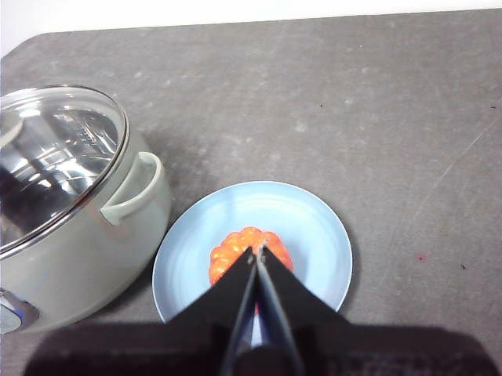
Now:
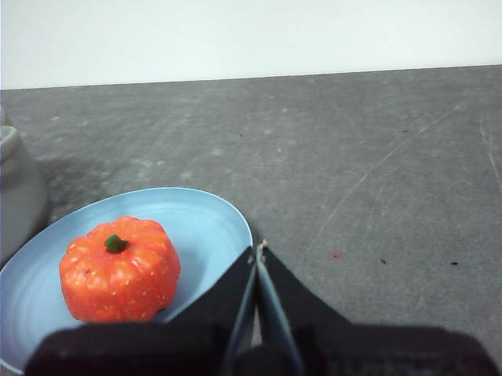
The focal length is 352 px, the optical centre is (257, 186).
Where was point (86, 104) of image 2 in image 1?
[162, 56]
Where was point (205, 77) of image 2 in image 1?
[274, 17]
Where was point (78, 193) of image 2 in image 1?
[185, 172]
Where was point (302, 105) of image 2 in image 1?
[383, 63]
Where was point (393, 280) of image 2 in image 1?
[470, 286]
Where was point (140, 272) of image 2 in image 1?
hidden
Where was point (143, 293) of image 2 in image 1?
hidden
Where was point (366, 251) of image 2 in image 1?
[448, 255]
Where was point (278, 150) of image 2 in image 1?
[361, 127]
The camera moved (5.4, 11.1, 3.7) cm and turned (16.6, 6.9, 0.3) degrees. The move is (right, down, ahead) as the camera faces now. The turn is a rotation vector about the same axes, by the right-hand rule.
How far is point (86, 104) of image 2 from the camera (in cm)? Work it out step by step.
In image 1: (162, 56)
Lens distortion: small
With the camera's turn undone = (162, 56) rotated by (-16.6, -6.9, -0.3) degrees = (122, 161)
Shift in y = 161 - 104 = 57 px
Pixels from centre = 161 - 186 = -25 px
Depth = (focal length · move down - pixels from centre · move ahead) / shift = (352 · 11.1 - (-25) · 3.7) / 57 = (3907.2 - (-92.5)) / 57 = 3999.7 / 57 = 70.2 cm
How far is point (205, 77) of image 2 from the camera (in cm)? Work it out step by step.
In image 1: (274, 17)
Lens distortion: small
With the camera's turn undone = (274, 17) rotated by (-16.6, -6.9, -0.3) degrees = (231, 130)
Shift in y = 130 - 77 = 53 px
Pixels from centre = 130 - 186 = -56 px
Depth = (focal length · move down - pixels from centre · move ahead) / shift = (352 · 11.1 - (-56) · 3.7) / 53 = (3907.2 - (-207.2)) / 53 = 4114.4 / 53 = 77.6 cm
